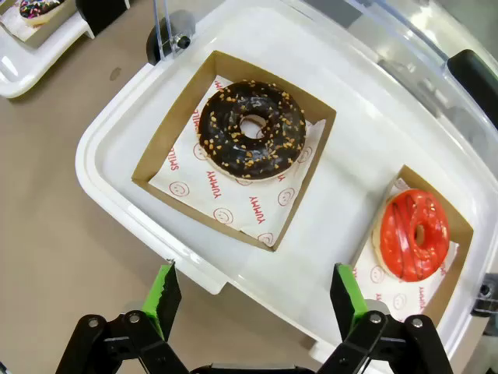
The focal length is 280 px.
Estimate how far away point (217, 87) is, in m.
0.262
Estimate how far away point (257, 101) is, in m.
0.232
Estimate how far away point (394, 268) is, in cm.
23.1
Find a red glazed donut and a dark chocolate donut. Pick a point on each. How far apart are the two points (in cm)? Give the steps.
Red glazed donut: at (410, 237), depth ≈ 22.6 cm
Dark chocolate donut: at (246, 157), depth ≈ 21.9 cm
Gap in the image plane ≈ 16.4 cm
Depth gap = 22.6 − 21.9 = 0.7 cm
Straight-line distance = √(gap in the image plane² + depth gap²) = √(16.4² + 0.7²) = 16.4 cm
